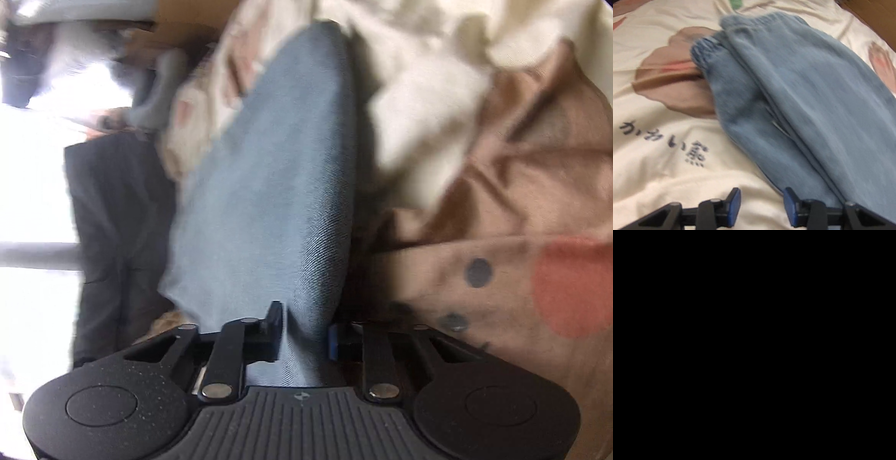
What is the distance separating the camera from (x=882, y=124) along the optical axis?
8.86 inches

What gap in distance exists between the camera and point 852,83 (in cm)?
24.5

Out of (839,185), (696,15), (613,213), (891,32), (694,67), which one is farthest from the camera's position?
(891,32)

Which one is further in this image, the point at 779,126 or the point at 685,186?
the point at 779,126

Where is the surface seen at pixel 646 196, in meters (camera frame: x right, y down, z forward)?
(-0.099, 0.069, 0.138)

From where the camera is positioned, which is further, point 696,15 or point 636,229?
point 696,15

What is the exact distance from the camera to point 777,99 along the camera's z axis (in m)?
0.170

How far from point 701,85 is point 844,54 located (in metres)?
0.222

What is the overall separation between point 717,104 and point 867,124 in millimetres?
190

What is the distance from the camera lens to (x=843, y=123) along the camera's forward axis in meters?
0.209

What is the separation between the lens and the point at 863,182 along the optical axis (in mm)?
187

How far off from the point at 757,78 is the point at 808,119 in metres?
0.061

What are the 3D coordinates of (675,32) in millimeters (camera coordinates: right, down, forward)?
(-123, -134, 258)

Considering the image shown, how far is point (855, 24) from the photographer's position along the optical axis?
0.449 m

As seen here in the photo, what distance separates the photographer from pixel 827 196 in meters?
0.166

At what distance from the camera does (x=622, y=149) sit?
153 mm

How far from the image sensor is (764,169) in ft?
0.552

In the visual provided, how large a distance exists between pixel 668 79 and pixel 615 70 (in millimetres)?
79

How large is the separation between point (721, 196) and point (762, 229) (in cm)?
4.8

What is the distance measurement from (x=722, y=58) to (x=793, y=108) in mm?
83

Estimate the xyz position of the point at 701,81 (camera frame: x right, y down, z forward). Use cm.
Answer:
(-6.4, -4.2, 22.1)

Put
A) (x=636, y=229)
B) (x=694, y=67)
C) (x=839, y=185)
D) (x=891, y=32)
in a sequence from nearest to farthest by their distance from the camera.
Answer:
(x=636, y=229), (x=839, y=185), (x=694, y=67), (x=891, y=32)

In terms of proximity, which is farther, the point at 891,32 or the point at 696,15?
the point at 891,32
